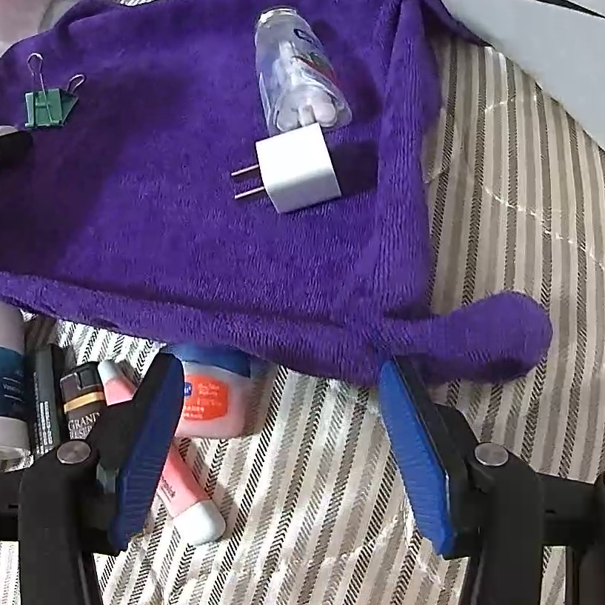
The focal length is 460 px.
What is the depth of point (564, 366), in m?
0.140
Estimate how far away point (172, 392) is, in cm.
10.5
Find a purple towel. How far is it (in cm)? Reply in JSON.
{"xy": [118, 224], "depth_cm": 22.2}
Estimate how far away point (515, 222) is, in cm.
17.2
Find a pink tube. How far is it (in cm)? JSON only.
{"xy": [197, 518], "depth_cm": 14.0}
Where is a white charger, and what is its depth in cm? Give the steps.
Pixel: (295, 168)
Endpoints: (270, 137), (292, 211)
Span in pixels = sqrt((292 - 270)^2 + (211 - 137)^2) = 77 px
Real span ≈ 3.2 cm
Distance = focal length * real span / span in pixels = 460 * 3.2 / 77 = 19.1 cm
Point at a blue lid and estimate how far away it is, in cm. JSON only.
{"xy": [226, 358], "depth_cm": 16.0}
